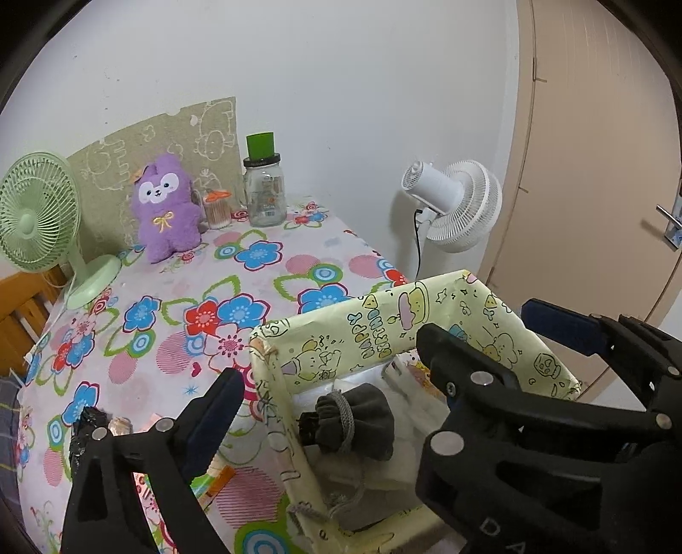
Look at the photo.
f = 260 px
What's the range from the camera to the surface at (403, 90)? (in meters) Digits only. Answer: 0.558
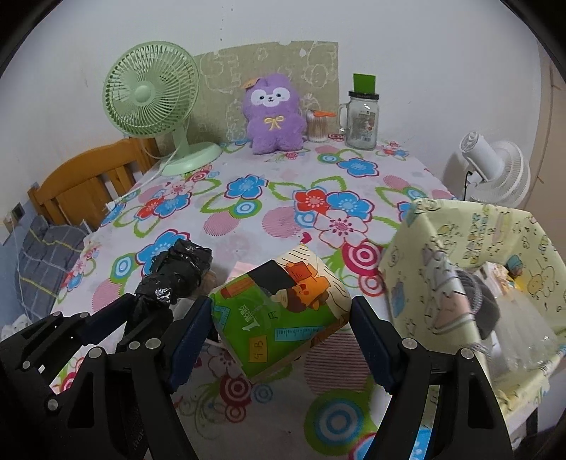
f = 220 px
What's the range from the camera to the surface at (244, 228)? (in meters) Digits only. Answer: 0.284
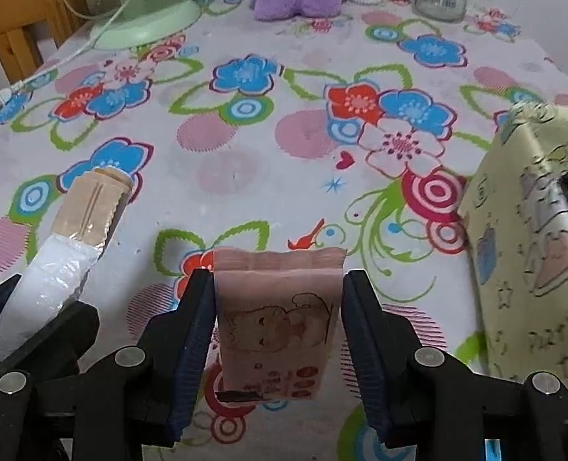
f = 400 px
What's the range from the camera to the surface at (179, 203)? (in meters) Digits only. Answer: 0.275
